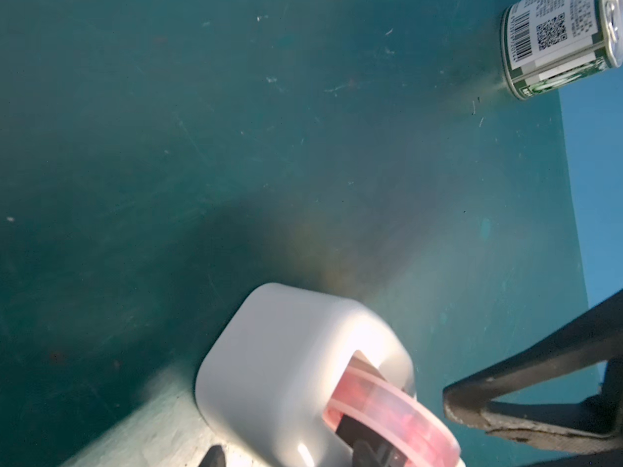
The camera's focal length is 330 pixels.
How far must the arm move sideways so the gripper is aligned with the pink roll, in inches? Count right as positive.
1.1
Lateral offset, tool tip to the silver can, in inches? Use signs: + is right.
7.5
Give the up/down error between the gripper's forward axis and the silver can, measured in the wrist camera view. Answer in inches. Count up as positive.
4.4
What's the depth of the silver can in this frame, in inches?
9.1
